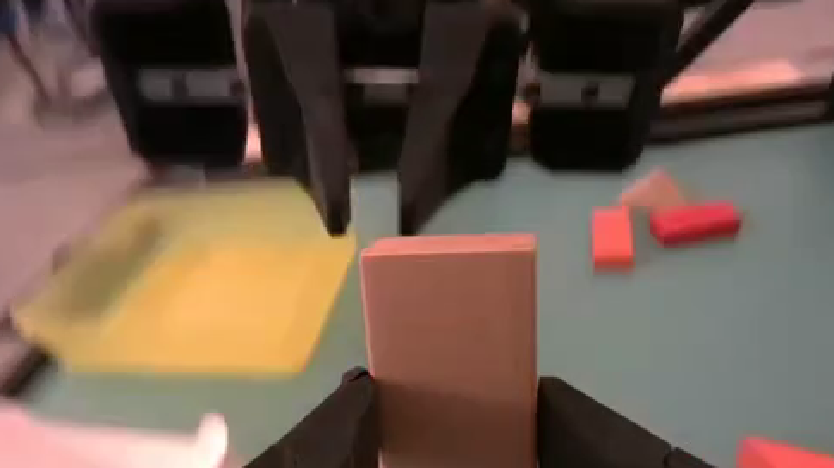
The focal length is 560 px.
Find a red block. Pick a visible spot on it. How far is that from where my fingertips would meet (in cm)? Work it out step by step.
Where the fingertips would meet: at (459, 398), depth ≈ 11.0 cm
Red block: at (702, 221), depth ≈ 44.3 cm
Forward = object depth - fingertip depth = 44.3 - 11.0 = 33.3 cm
Right of the fingertips ≈ 22.6 cm
Down from the fingertips ≈ -8.3 cm
Distance = sqrt(forward^2 + right^2 + down^2) = sqrt(33.3^2 + 22.6^2 + (-8.3)^2) = 41.1 cm
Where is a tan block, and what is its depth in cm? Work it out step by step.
Location: (656, 193)
Edges: (622, 194), (680, 186)
Size in pixels = sqrt((680 - 622)^2 + (194 - 186)^2) = 59 px
Real size ≈ 4.8 cm
Distance from the camera = focal length * real size / size in pixels = 560 * 4.8 / 59 = 45.6 cm
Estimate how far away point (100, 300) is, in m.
0.536
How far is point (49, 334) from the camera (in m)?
0.458
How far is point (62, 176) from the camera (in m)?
3.174
